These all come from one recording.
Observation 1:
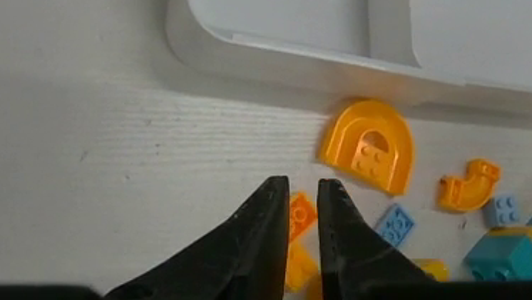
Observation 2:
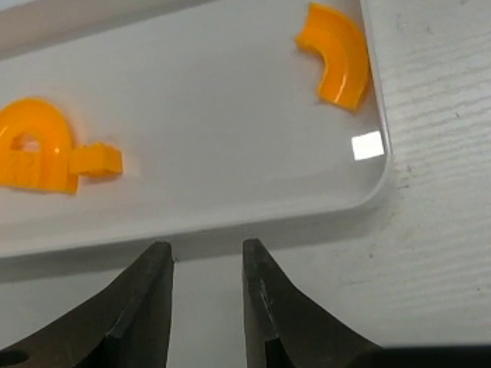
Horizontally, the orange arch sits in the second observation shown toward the left.
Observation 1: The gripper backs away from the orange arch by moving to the left.
